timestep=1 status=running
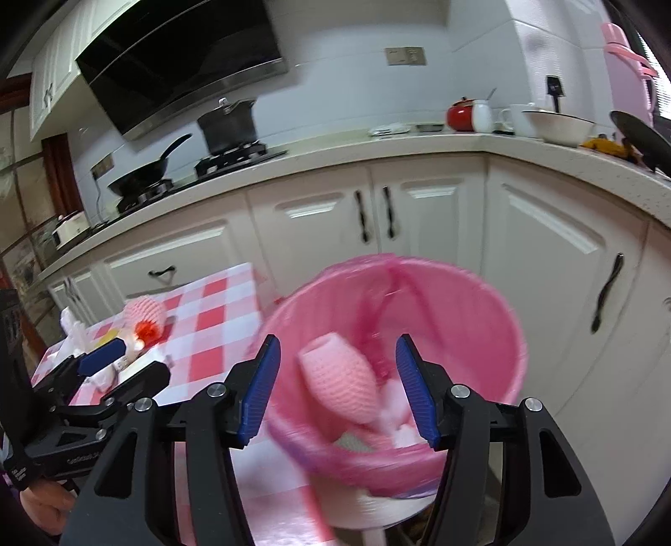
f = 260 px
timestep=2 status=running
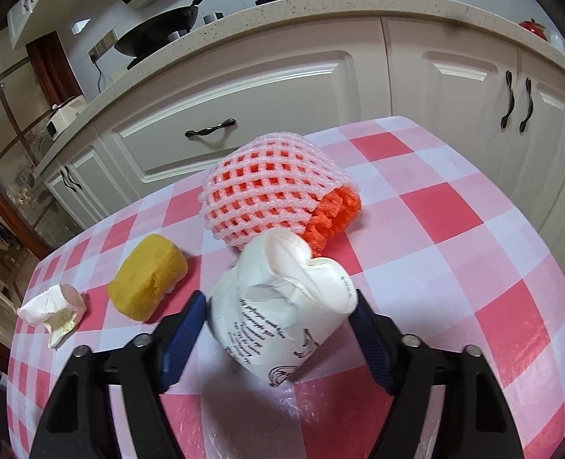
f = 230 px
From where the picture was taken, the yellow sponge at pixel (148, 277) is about 0.141 m away.
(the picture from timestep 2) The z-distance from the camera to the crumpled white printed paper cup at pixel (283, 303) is 0.079 m.
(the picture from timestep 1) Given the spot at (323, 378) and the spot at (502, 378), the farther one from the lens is the spot at (323, 378).
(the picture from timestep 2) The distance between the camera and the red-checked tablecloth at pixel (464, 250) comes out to 0.126 m.
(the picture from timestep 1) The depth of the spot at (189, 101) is 0.819 m.
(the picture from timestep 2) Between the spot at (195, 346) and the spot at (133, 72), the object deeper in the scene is the spot at (133, 72).
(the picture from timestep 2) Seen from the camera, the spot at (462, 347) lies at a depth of 0.088 m.
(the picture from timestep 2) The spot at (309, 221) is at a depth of 0.120 m.
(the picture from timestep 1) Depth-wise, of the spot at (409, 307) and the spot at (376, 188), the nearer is the spot at (409, 307).
